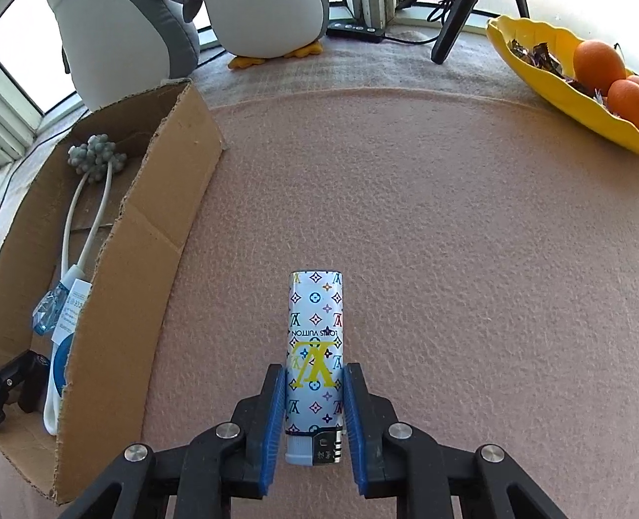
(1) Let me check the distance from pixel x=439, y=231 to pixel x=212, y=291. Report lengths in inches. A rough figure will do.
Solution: ~5 in
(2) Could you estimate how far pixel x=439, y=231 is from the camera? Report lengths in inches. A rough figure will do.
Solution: ~6 in
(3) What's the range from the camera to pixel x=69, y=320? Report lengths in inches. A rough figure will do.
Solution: ~6 in
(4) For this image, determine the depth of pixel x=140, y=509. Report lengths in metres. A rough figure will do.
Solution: ~0.04 m
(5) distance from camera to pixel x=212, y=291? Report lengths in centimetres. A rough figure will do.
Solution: ~17 cm
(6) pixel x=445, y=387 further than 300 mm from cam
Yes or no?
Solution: no
